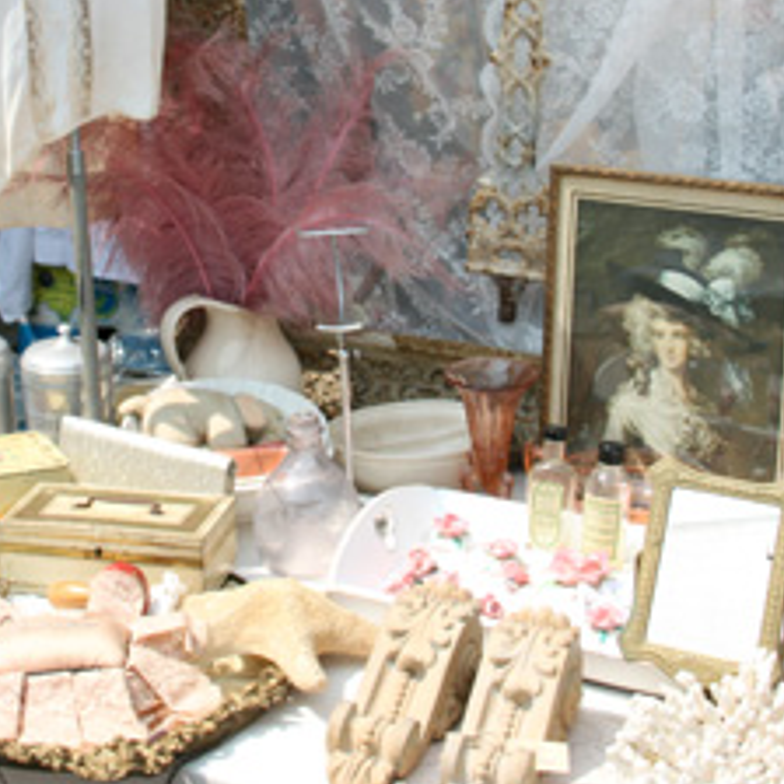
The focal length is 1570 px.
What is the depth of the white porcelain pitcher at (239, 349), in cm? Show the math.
Endpoints: (159, 340), (298, 355)
True size ≈ 20.1 cm
Apparent size = sqrt((298 - 159)^2 + (355 - 340)^2) = 140 px
Depth = focal length * true size / apparent size = 1570 * 20.1 / 140 = 225.4 cm
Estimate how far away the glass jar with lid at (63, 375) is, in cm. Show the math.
Endpoints: (57, 326), (57, 436)
True size ≈ 14.9 cm
Apparent size = 436 - 326 = 110 px
Depth = focal length * true size / apparent size = 1570 * 14.9 / 110 = 212.7 cm
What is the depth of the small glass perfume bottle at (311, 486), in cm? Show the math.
Endpoints: (327, 430), (268, 570)
True size ≈ 17.8 cm
Apparent size = sqrt((327 - 268)^2 + (570 - 430)^2) = 152 px
Depth = focal length * true size / apparent size = 1570 * 17.8 / 152 = 183.9 cm
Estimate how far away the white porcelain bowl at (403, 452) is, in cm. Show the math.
Endpoints: (351, 448), (470, 448)
True size ≈ 16.4 cm
Apparent size = 470 - 351 = 119 px
Depth = focal length * true size / apparent size = 1570 * 16.4 / 119 = 216.4 cm
